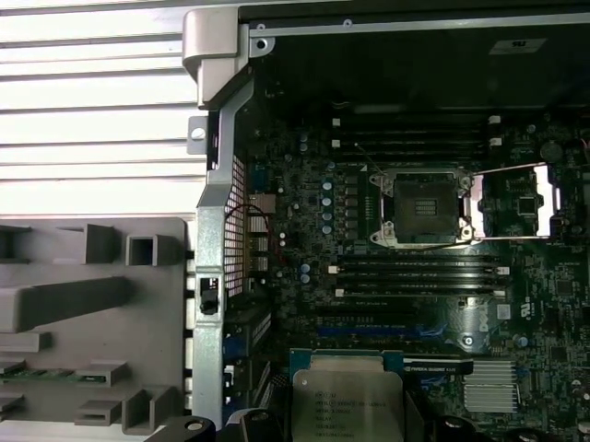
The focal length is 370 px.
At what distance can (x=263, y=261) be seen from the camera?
1.087 feet

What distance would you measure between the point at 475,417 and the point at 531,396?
52 mm

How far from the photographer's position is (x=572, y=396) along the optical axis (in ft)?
1.032

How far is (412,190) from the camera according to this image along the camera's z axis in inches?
13.28

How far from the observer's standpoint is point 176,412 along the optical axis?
35.6cm

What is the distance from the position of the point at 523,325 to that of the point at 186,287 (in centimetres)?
31.9

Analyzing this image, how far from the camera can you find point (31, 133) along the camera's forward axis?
0.401 m

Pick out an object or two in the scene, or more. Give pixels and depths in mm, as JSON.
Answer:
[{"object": "cpu", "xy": [347, 401], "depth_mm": 131}]

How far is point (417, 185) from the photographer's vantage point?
1.106 ft

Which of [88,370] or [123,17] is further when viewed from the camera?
[123,17]

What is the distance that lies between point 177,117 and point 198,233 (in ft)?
0.758

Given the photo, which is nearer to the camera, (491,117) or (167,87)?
(491,117)

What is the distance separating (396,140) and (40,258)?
0.385 meters

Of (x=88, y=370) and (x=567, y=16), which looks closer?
(x=567, y=16)

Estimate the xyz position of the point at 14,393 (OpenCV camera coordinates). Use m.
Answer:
(-0.289, 0.173, 0.370)

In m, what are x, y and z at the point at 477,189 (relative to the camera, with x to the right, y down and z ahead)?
(0.163, -0.032, 0.323)

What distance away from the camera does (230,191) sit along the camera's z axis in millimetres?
213

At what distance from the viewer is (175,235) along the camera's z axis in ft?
1.221
